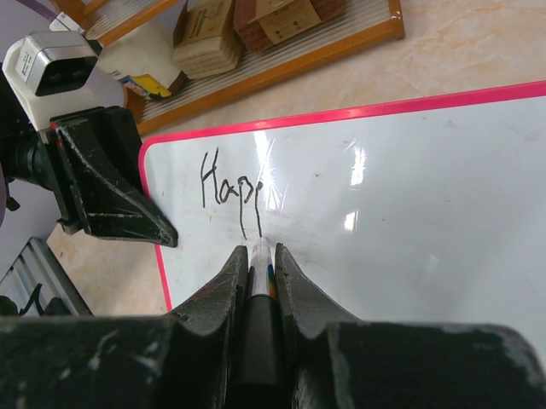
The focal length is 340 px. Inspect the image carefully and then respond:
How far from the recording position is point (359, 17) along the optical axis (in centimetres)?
43.4

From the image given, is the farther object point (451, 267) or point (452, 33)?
point (452, 33)

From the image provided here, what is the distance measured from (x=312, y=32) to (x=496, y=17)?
22.2cm

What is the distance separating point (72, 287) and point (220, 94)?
1.335 ft

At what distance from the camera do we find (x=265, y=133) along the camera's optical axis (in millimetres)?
203

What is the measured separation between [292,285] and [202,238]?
175 millimetres

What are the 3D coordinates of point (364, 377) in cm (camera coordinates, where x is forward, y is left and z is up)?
(3.2, -0.9, -1.7)

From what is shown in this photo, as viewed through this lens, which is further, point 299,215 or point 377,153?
point 299,215

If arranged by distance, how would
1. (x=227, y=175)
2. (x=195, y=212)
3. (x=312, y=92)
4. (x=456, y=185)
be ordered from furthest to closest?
(x=312, y=92), (x=195, y=212), (x=227, y=175), (x=456, y=185)

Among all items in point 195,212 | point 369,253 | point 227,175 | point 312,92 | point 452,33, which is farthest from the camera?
point 312,92

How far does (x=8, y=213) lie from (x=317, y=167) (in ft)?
2.331

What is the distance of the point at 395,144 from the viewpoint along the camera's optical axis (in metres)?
0.163

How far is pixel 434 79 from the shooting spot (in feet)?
1.193

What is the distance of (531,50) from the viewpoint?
32.3 cm

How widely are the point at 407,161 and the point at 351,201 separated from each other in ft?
0.120

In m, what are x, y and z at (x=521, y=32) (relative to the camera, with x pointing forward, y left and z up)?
(0.335, -0.252, 0.177)

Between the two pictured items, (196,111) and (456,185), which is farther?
(196,111)

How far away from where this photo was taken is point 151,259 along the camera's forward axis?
0.482m

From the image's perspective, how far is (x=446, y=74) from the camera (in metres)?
0.359

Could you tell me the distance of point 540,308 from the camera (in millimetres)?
146

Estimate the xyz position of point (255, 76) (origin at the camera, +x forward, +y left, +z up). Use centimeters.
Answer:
(48.5, 2.6, 19.1)

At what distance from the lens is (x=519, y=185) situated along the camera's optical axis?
0.459 ft

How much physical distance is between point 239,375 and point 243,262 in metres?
0.056
